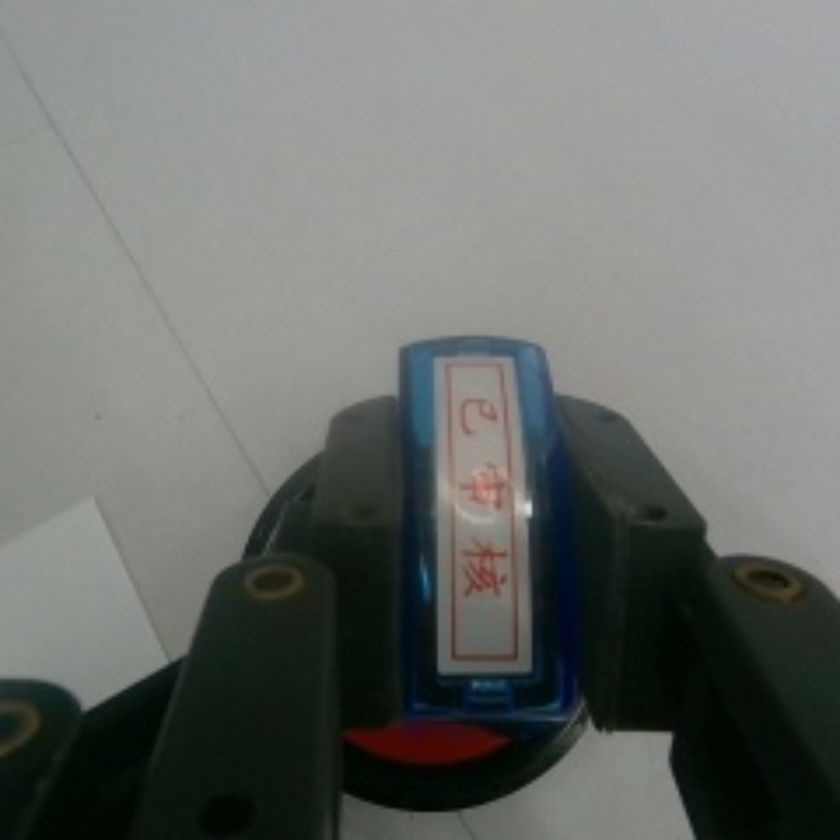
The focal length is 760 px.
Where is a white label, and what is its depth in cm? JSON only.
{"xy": [484, 621], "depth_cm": 8.6}
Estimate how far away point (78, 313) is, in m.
0.17
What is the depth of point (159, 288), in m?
0.18
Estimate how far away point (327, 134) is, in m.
0.20
